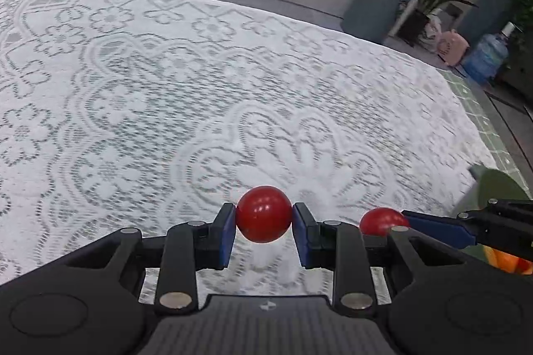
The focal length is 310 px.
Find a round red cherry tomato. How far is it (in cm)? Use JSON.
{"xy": [264, 214], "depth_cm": 14.6}
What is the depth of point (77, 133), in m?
0.23
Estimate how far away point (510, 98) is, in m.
2.28
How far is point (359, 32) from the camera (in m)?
1.50
